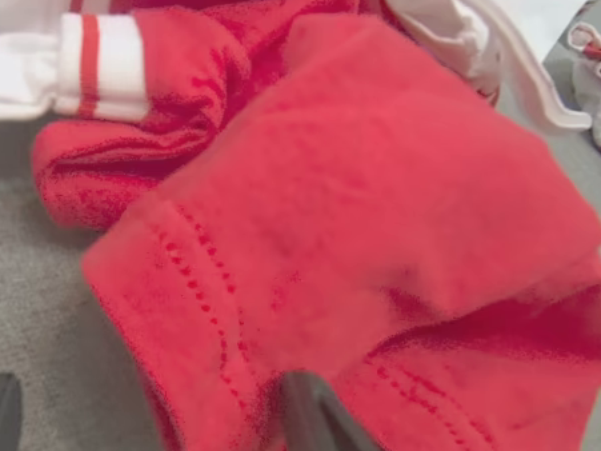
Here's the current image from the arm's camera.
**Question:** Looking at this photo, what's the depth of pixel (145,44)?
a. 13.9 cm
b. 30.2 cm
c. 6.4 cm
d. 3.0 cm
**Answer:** a

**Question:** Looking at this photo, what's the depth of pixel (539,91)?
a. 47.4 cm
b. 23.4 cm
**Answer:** b

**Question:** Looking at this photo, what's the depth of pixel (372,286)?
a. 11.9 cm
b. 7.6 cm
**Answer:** a

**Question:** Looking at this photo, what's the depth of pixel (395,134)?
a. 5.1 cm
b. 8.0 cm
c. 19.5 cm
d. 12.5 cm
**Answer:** d

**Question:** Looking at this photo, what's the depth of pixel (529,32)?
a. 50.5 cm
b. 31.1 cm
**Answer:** b

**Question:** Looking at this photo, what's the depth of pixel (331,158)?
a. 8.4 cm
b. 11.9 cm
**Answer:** b

